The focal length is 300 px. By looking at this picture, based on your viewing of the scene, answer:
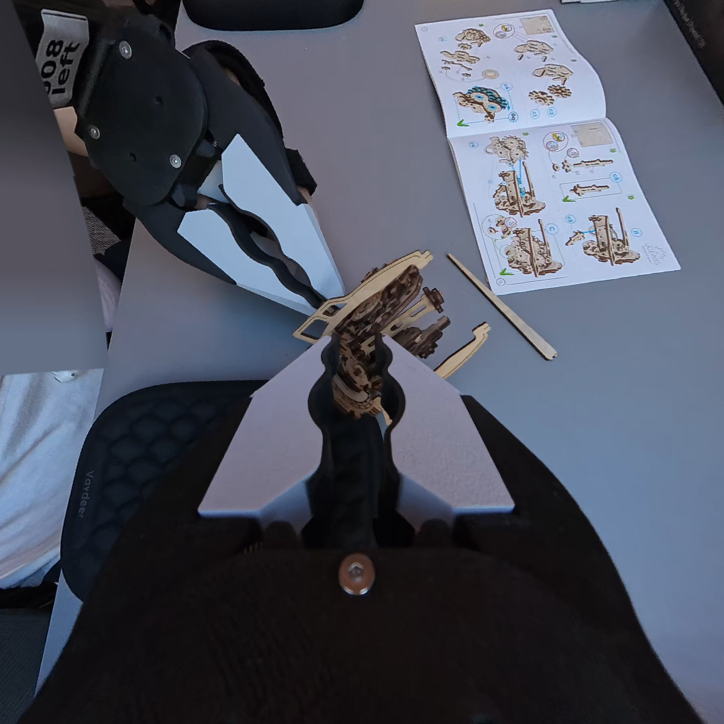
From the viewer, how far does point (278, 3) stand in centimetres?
29.4

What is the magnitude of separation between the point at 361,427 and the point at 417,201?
0.615 feet

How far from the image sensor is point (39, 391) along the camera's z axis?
22.3 cm

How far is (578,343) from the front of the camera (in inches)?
8.32

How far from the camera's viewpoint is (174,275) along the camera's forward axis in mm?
232

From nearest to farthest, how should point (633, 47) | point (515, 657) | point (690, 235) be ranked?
point (515, 657) < point (690, 235) < point (633, 47)

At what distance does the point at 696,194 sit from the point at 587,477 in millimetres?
248

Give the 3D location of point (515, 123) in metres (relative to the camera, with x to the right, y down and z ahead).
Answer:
(0.134, -0.208, 0.265)

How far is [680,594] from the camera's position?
0.17 meters

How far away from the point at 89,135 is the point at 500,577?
237mm

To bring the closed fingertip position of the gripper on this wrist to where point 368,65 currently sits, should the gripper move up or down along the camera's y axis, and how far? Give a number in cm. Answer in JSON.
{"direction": "up", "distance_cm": 27.0}

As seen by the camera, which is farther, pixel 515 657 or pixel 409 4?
pixel 409 4

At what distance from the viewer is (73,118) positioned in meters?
0.15

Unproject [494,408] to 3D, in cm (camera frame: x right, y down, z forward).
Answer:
(8.7, 3.1, 20.0)

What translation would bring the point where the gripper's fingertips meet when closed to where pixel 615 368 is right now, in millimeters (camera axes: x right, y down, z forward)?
(174, 18, 53)

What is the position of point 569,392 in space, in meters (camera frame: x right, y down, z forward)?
(0.139, 0.020, 0.202)

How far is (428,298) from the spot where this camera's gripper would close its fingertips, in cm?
4.1

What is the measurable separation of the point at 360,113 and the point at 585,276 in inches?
9.34

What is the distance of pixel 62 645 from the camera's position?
16.8 cm

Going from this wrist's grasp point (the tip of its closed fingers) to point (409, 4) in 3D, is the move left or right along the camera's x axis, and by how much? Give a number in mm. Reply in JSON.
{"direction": "right", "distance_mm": 51}

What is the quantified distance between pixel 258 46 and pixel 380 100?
142mm

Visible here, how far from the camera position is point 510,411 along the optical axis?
0.20 m

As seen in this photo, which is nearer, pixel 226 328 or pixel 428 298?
pixel 428 298

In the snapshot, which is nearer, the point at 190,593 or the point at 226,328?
the point at 190,593

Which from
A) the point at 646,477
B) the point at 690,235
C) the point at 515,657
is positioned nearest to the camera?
the point at 515,657

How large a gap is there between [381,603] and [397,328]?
12.9cm

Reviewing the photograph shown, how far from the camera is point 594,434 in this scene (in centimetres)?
19.5
